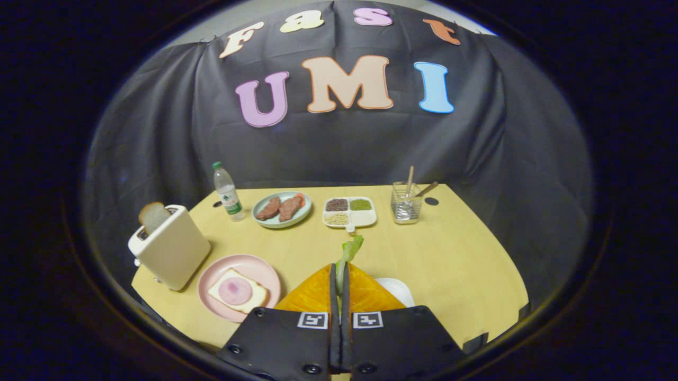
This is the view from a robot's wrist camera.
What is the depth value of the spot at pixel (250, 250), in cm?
About 41.0 centimetres.
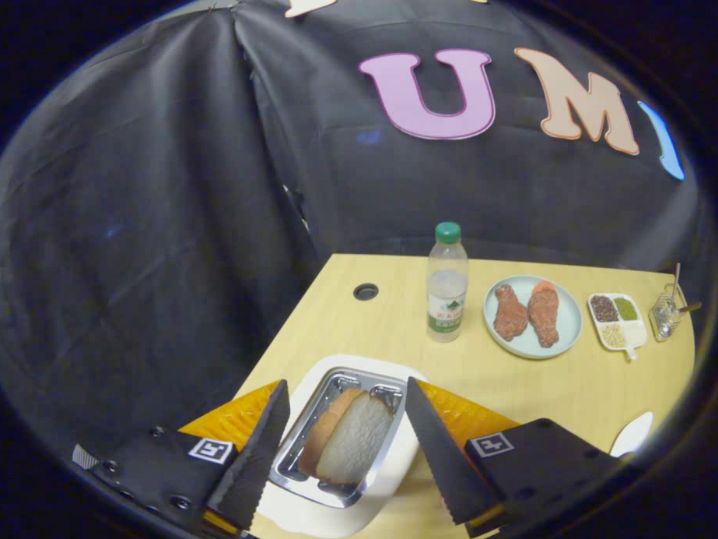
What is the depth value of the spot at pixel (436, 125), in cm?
About 47.8 centimetres.
